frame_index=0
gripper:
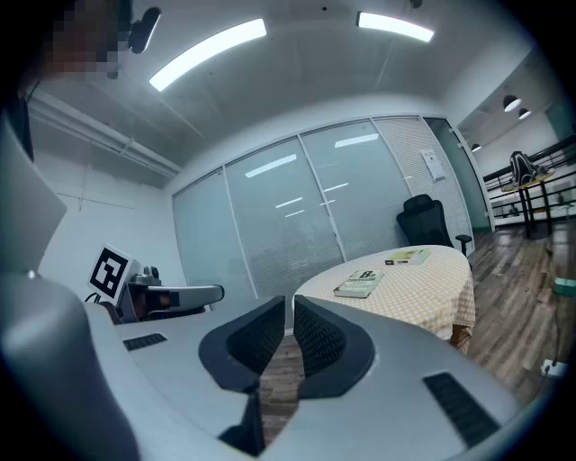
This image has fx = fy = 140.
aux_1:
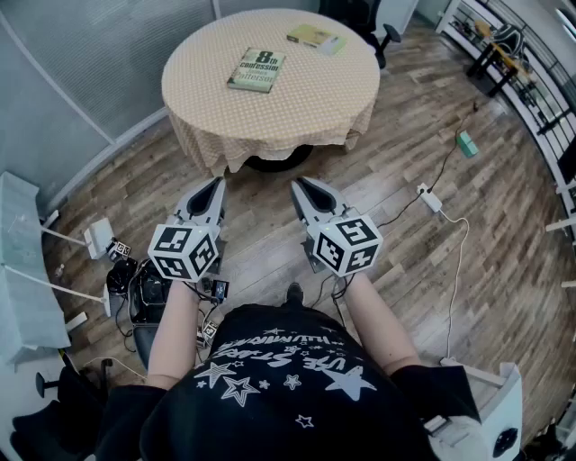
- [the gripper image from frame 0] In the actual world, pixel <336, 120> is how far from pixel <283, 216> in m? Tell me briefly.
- Somewhere around 1.47 m.
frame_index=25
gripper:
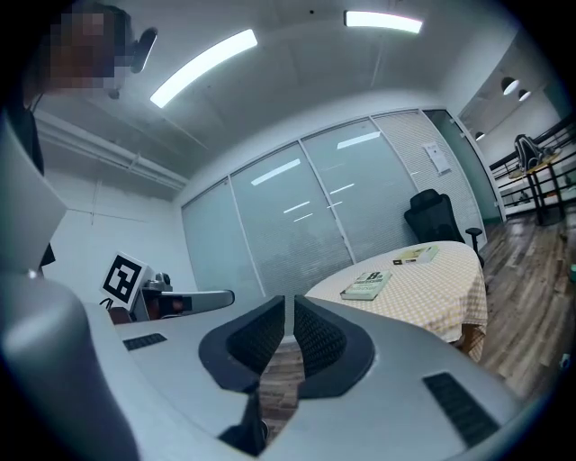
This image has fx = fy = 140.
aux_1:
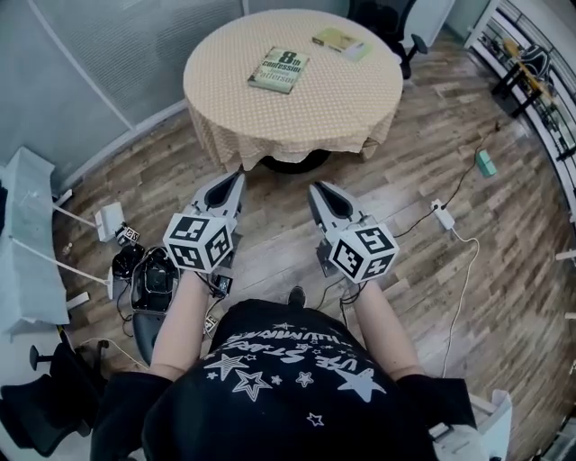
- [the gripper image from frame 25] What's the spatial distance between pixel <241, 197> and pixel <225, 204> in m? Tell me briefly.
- About 0.26 m.
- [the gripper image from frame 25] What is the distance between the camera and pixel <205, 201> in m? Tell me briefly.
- The camera is 1.83 m from pixel <205, 201>.
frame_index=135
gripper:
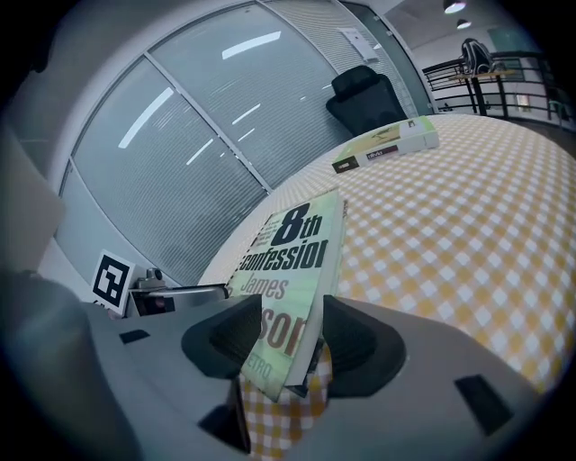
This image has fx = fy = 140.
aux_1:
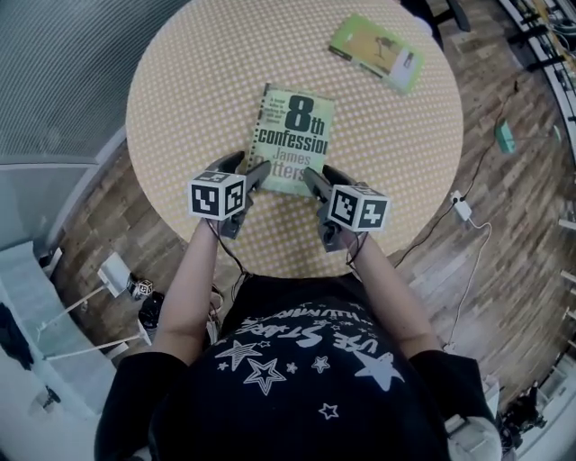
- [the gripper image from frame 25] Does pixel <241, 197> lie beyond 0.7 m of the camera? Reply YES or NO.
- YES
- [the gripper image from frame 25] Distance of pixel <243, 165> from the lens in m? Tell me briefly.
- It's 1.72 m away.
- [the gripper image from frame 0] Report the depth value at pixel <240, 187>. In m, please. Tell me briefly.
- Maybe 1.62 m.
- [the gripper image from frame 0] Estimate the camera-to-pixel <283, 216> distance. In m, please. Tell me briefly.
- It's roughly 1.52 m from the lens.
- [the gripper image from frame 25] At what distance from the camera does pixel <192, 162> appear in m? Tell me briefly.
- That's 1.98 m.
